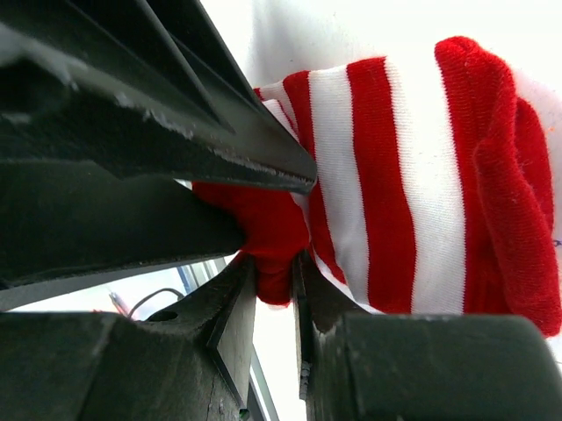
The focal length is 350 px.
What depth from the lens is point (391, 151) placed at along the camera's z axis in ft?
0.313

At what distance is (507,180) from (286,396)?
0.821 ft

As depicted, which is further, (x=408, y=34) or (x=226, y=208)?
(x=226, y=208)

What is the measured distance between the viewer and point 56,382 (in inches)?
1.19

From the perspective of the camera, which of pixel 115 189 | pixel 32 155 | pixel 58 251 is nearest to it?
pixel 32 155

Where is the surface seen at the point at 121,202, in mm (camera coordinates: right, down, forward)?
(-48, -2, 99)

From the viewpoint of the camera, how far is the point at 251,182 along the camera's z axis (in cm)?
8.4

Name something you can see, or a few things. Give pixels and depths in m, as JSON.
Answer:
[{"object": "striped sock", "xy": [378, 175], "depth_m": 0.101}]

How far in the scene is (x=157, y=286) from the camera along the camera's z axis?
0.392 m

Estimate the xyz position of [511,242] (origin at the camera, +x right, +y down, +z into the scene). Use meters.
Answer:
(0.051, 0.008, 0.078)

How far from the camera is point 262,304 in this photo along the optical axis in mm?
226

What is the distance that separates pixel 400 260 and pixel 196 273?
21.2cm

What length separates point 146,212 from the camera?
0.102 meters

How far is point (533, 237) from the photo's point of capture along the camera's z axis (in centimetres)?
7.5

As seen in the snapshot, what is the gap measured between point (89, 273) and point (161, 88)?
4.9 centimetres

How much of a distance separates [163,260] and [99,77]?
0.063 metres

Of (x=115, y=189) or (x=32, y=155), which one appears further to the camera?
(x=115, y=189)

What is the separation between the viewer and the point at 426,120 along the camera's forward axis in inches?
3.45
